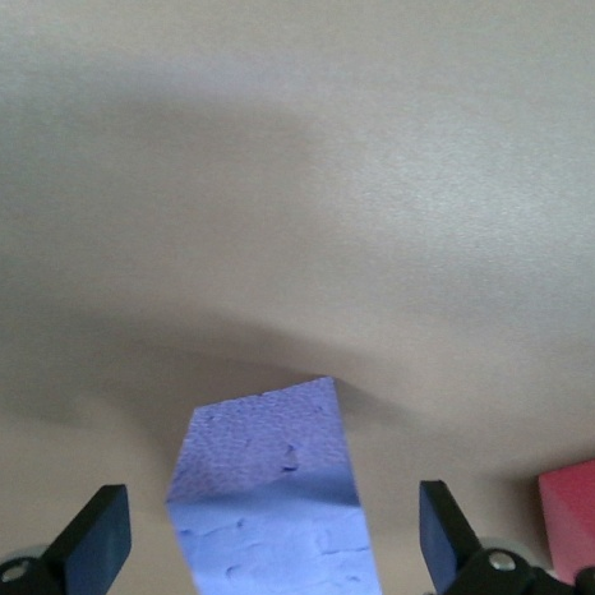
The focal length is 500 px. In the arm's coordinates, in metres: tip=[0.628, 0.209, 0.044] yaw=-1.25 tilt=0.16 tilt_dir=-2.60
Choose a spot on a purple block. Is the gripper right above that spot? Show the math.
Purple block: pixel (263, 507)
Where the gripper would land: (275, 488)
Error right in the picture ≈ -0.003 m
Error up in the picture ≈ 0.002 m
Picture right, in the arm's axes = (cos(yaw), sin(yaw)) = (cos(-1.25), sin(-1.25)) = (0.315, -0.949)
Picture up, in the arm's axes = (-sin(yaw), cos(yaw)) = (0.949, 0.315)
Move = error right × picture right + error up × picture up = -0.003 × (0.315, -0.949) + 0.002 × (0.949, 0.315) = (0.001, 0.003) m
Target = tip + move = (0.628, 0.209) + (0.001, 0.003) = (0.629, 0.212) m
Distance to move = √(0.001² + 0.003²) = 0.003 m
Lined up (within 0.02 m)? 0.003 < 0.02, so yes
